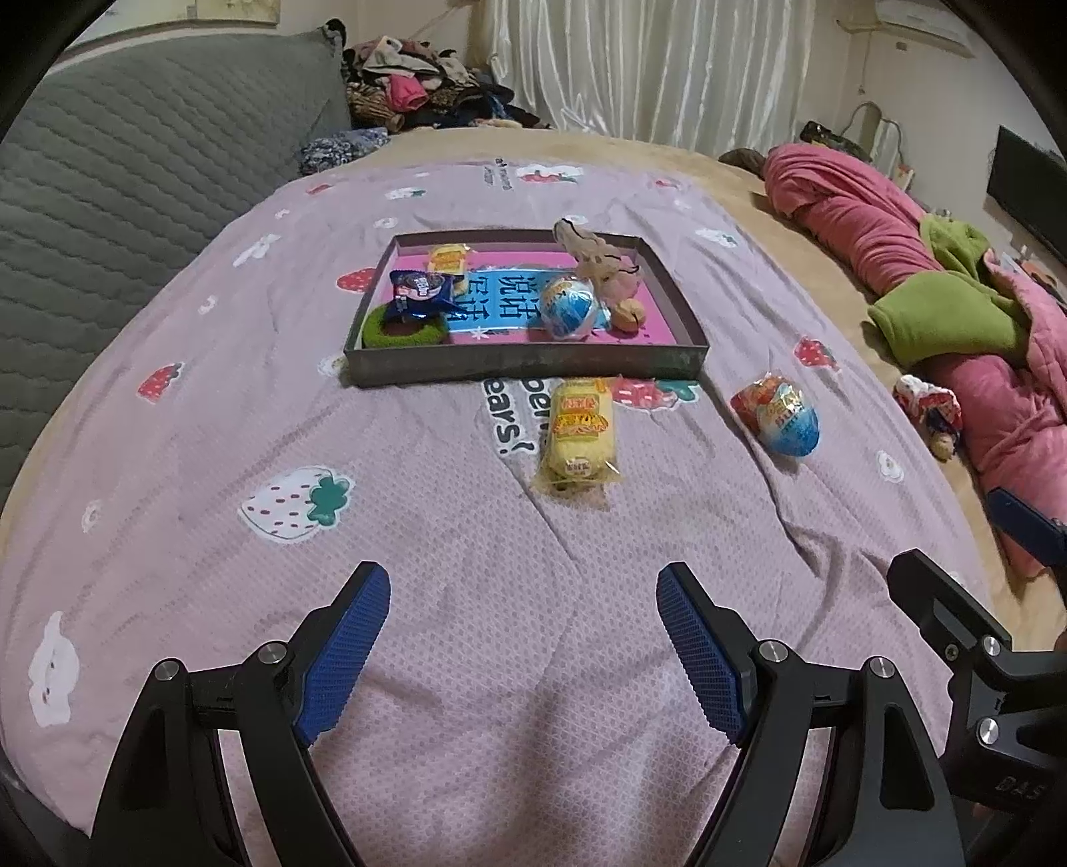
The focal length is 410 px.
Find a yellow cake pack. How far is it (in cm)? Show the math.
Pixel: (579, 434)
Endpoints: (547, 433), (614, 429)
Apparent span = √((614 - 547)² + (433 - 429)²) = 67 px
Real span ≈ 4.1 cm
Distance = focal length · real span / apparent span = 410 · 4.1 / 67 = 25.1 cm
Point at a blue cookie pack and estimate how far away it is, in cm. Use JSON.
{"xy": [421, 292], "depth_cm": 32.2}
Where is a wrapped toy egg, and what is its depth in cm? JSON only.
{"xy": [781, 414], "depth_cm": 25.5}
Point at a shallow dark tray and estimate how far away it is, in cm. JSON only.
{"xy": [527, 364], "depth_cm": 32.0}
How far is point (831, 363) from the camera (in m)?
0.356
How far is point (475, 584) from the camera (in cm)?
21.0
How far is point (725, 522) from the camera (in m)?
0.236
